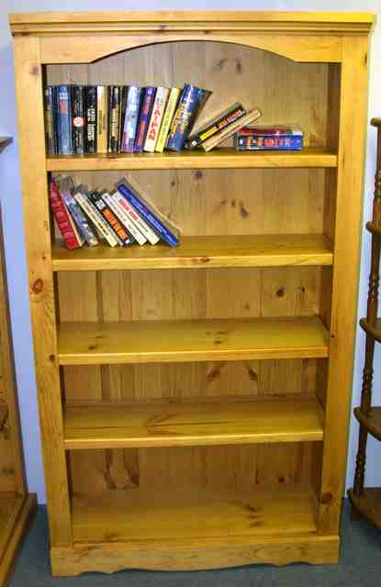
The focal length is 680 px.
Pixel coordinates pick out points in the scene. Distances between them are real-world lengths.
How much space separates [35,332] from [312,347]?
833 mm

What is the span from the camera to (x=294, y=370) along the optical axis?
7.87 ft

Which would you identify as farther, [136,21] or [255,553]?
[255,553]

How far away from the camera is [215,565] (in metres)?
2.26

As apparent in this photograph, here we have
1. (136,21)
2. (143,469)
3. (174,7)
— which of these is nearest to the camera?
(136,21)

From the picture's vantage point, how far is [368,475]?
2.60 meters

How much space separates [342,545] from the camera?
2.36 metres

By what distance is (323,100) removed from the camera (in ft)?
7.08

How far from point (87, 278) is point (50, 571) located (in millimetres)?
974

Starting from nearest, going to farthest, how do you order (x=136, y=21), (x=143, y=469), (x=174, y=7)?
1. (x=136, y=21)
2. (x=174, y=7)
3. (x=143, y=469)

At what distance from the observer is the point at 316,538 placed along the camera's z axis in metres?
2.26

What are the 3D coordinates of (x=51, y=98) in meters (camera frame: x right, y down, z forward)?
(-0.40, -0.56, 1.96)

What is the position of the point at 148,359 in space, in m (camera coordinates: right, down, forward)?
(-0.13, 0.20, 2.05)

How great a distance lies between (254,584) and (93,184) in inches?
54.5

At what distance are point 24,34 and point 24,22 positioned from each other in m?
0.04

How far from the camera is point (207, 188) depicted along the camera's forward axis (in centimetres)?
221

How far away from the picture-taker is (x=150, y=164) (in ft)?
6.23

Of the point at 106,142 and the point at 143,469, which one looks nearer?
the point at 106,142

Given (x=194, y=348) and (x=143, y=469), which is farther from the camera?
(x=143, y=469)

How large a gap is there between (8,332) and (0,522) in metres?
0.65

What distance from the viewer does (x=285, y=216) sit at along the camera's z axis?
2.25m

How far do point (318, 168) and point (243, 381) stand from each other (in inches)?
30.5

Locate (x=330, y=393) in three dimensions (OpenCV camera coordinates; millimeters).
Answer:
(435, 309, 2121)
